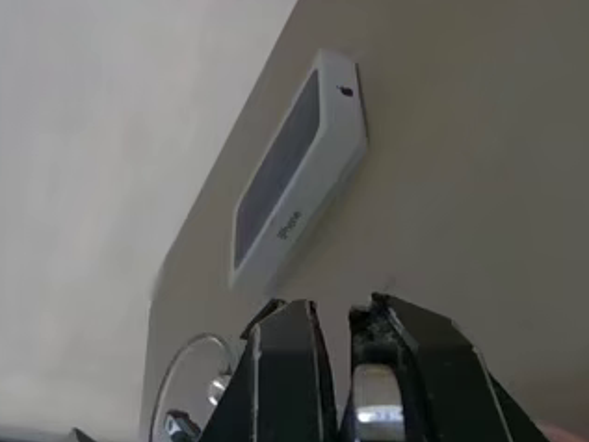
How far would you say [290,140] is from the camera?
21.00 inches

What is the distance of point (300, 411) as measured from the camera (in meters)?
0.068

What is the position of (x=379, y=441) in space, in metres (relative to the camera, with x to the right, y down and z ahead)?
(0.007, 0.019, 0.063)

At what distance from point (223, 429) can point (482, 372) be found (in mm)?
27

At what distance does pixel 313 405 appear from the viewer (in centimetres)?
6.9

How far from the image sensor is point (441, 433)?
66mm

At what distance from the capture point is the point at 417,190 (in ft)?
1.317

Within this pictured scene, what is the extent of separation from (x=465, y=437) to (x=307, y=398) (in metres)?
0.015

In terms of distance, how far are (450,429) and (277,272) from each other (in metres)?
0.504

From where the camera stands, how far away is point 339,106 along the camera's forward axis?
48.3 centimetres

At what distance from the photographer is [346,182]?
1.603 feet

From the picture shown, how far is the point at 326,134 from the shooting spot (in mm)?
479

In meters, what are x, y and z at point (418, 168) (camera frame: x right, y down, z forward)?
(0.068, -0.029, 0.405)

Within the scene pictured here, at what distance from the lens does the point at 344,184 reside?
0.489 meters

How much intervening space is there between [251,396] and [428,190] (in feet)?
1.080

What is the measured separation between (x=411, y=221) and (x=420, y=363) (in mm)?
328

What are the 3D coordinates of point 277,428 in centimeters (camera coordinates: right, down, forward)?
(-0.2, 1.9, 6.6)
